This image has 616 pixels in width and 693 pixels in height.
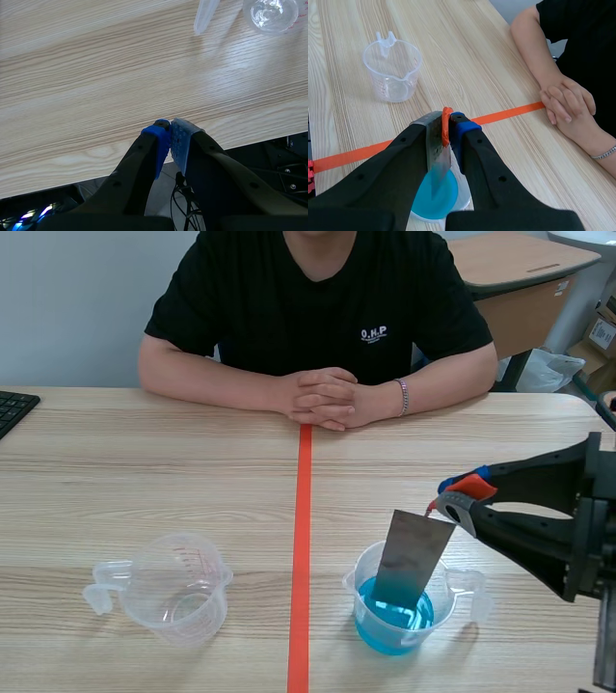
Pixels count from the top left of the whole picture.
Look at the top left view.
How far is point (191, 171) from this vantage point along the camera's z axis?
0.100 m

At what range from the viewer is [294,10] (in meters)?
0.224

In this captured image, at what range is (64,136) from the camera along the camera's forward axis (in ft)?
0.791

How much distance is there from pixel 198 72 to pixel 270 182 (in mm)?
306

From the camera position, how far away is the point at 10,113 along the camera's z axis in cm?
26.2

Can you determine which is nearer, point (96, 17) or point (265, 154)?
point (96, 17)

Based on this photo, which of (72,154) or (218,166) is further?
(72,154)

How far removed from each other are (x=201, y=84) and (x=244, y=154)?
0.844 feet

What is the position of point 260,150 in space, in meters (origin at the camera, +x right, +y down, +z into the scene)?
(0.226, 0.066, 0.404)

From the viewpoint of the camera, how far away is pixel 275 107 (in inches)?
8.13

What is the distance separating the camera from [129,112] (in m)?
0.234

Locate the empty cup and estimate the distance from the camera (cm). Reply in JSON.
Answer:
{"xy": [274, 13], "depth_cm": 22.8}

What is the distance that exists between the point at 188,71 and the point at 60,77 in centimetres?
17.5

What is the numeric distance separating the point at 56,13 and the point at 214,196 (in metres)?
0.333

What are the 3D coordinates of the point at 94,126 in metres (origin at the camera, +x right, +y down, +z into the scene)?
(-0.076, 0.009, 0.237)

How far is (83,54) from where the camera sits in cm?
26.3

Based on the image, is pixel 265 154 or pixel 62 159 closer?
pixel 62 159

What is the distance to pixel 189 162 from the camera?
0.103 meters
